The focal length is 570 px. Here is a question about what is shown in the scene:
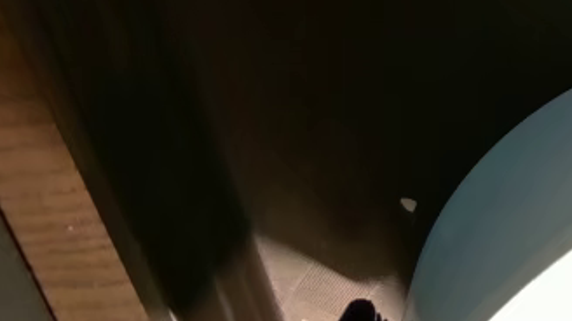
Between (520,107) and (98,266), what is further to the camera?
(98,266)

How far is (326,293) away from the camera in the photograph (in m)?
0.107

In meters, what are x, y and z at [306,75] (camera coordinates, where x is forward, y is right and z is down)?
(0.089, 0.003, -0.013)

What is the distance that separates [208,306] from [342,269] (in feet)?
0.079

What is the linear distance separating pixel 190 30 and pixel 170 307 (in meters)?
0.044

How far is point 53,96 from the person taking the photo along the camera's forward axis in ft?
0.319

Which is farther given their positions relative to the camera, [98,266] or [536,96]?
[98,266]

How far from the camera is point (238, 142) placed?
9.6 cm

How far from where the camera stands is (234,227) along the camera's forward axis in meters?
0.103

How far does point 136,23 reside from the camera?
0.086 m

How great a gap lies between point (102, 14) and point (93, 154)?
0.065 feet

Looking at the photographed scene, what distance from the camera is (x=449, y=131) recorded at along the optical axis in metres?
0.090

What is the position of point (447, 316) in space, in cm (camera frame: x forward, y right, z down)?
(7.1, 2.1, 2.0)

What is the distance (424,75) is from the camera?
8.6 cm

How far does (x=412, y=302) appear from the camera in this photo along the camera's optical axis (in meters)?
0.092

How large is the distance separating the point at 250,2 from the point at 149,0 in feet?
0.047

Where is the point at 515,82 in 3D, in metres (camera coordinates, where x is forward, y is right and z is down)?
(0.085, 0.036, -0.012)

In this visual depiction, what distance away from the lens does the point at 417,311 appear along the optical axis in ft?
0.275

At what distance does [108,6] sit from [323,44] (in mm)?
31
